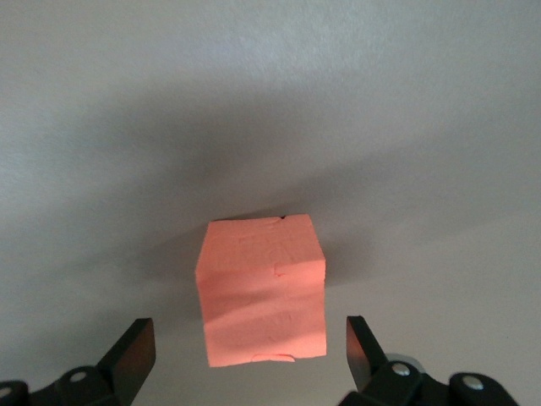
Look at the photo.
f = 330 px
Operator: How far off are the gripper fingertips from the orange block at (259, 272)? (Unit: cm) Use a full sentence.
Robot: Measured from the fingertips, the orange block at (259, 272) is 2.8 centimeters away.
